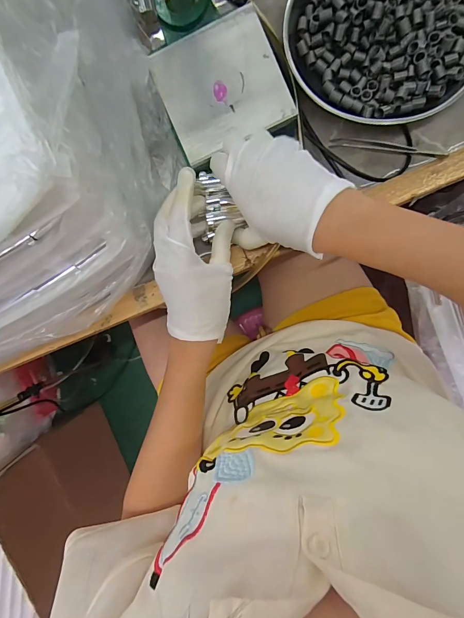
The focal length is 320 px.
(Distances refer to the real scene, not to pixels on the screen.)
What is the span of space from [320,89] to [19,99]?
0.297 metres

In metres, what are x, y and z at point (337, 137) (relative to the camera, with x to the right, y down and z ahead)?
(0.120, -0.196, 0.367)

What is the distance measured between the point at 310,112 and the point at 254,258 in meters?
0.178

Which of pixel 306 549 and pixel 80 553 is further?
pixel 80 553

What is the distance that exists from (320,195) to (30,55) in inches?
9.23

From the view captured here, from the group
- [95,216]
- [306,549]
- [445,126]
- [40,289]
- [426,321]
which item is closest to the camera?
[306,549]

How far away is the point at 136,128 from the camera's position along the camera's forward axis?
0.341m

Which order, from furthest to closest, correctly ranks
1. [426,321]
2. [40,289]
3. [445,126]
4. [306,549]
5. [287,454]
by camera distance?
1. [426,321]
2. [445,126]
3. [40,289]
4. [287,454]
5. [306,549]

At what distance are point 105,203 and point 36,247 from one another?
0.227 ft

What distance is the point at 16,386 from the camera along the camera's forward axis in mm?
764

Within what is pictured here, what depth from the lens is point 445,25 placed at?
1.089 feet

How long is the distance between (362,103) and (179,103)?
0.639ft

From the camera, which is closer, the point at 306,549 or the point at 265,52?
the point at 306,549

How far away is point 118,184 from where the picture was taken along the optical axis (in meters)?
0.290

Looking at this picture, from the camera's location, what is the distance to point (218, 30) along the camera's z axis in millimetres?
326

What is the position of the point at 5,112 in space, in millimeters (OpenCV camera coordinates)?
(-146, -126, 207)

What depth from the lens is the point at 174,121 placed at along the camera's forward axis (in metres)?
0.333

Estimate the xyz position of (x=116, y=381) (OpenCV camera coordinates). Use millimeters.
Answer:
(-393, 247, 1094)

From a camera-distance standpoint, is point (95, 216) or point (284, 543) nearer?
point (284, 543)

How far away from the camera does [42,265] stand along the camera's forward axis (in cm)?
29.6

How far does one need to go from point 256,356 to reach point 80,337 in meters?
0.227

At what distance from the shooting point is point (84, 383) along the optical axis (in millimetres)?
1028

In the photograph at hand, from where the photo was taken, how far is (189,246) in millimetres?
291
